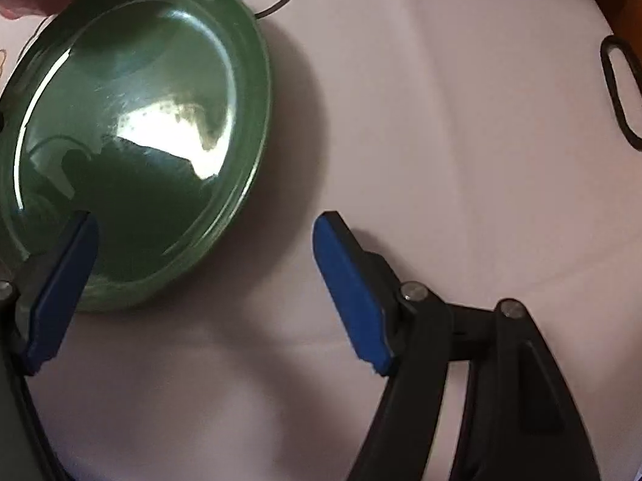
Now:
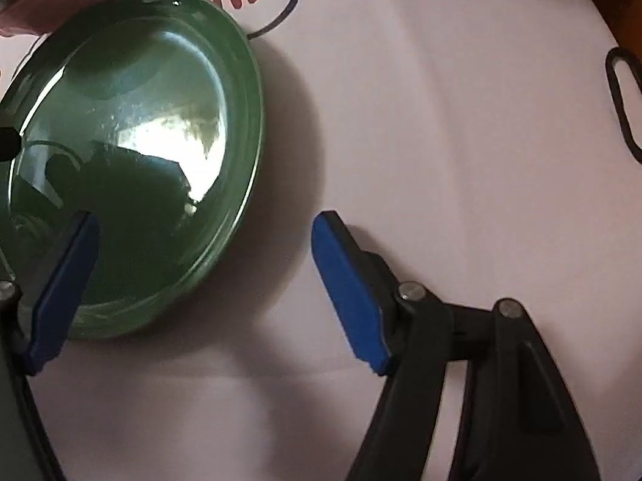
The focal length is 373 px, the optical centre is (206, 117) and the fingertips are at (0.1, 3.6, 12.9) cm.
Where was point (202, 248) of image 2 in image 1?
[204, 227]
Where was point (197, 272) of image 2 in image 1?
[199, 251]
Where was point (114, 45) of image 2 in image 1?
[120, 25]
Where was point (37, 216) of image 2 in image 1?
[45, 197]
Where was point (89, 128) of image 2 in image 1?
[97, 106]
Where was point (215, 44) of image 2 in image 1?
[223, 23]
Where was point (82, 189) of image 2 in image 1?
[91, 166]
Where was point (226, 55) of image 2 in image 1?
[234, 35]
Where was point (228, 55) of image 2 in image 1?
[236, 35]
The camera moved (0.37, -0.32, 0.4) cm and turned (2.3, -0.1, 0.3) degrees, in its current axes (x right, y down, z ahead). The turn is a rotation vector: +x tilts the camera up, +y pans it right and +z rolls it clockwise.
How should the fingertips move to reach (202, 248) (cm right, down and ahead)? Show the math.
In image 1: (204, 227)
Lens distortion: too large to triangulate
Depth by eye ≈ 13.4 cm
Right of the camera ≈ -0.2 cm
Down from the camera ≈ 4.9 cm
Offset = (right, down, depth) - fingertips = (-0.2, 4.9, 13.4) - (0.1, 3.6, 12.9) = (-0.3, 1.3, 0.5) cm
If I closed now, would that point be between the fingertips? maybe
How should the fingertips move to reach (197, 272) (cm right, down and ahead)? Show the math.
In image 1: (199, 251)
Lens distortion: too large to triangulate
Depth by eye ≈ 12.4 cm
Right of the camera ≈ -0.3 cm
Down from the camera ≈ 5.5 cm
Offset = (right, down, depth) - fingertips = (-0.3, 5.5, 12.4) - (0.1, 3.6, 12.9) = (-0.4, 1.9, -0.5) cm
If I closed now, would that point be between the fingertips? maybe
